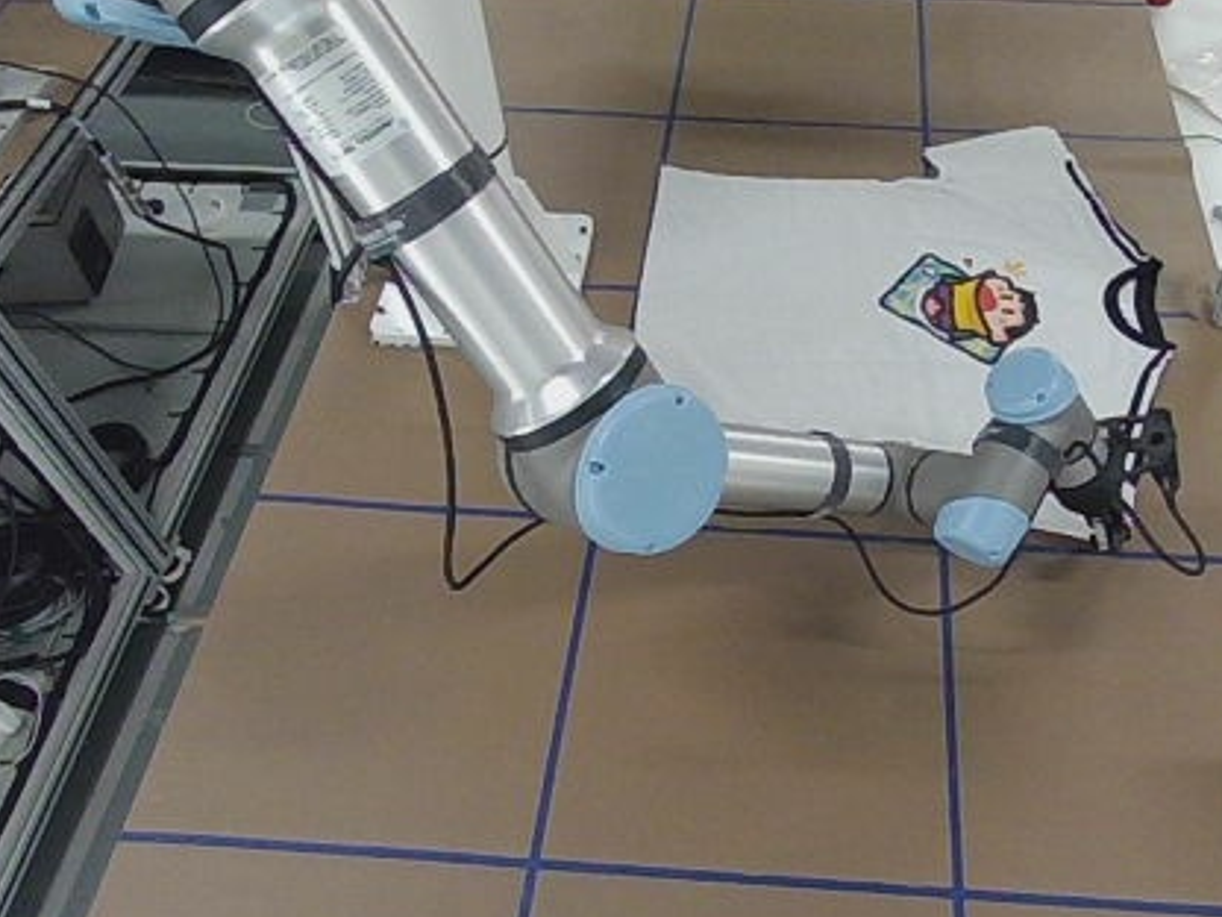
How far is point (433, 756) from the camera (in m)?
1.086
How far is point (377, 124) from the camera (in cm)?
61.1
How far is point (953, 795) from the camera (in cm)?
106.2
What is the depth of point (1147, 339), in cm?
142.4
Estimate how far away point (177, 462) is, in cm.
224.4
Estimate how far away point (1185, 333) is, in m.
1.433
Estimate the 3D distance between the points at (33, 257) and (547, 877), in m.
2.185
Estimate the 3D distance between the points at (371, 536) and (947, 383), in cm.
72.4
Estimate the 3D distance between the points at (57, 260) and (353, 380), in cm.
152.3
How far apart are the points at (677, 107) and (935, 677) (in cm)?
107.5
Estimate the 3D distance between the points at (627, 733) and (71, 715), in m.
1.342
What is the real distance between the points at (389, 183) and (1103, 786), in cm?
83.8
